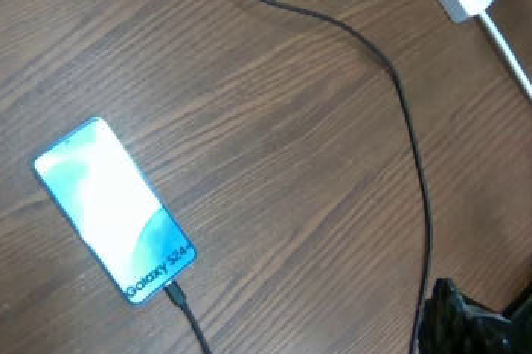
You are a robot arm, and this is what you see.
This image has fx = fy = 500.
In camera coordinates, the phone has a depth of 0.44 meters.
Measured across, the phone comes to 0.07 meters.
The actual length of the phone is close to 0.16 meters.
